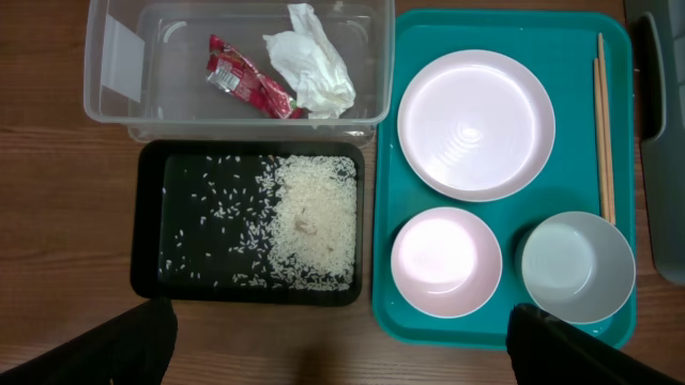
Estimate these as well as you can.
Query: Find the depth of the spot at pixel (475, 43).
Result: 44.4 cm, roughly.
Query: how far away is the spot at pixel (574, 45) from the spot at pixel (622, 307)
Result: Roughly 32.5 cm in a straight line.
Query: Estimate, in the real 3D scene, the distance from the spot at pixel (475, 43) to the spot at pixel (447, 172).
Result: That's roughly 17.4 cm.
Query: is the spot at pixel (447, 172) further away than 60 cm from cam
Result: nope
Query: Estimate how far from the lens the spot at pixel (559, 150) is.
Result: I'd say 42.8 cm.
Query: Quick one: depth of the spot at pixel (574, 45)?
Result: The depth is 43.8 cm.
